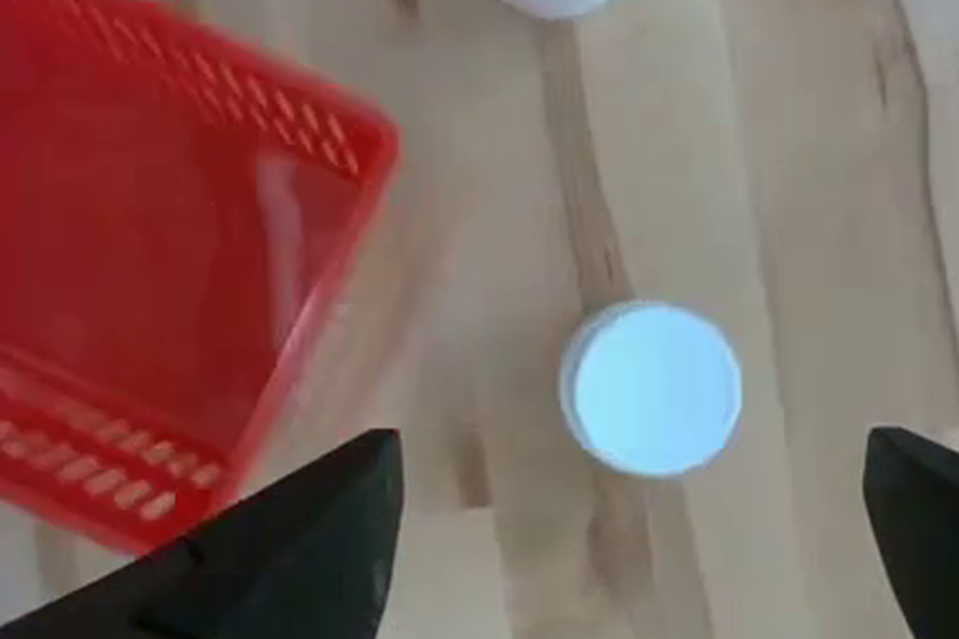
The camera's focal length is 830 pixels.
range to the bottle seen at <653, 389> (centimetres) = 17.1
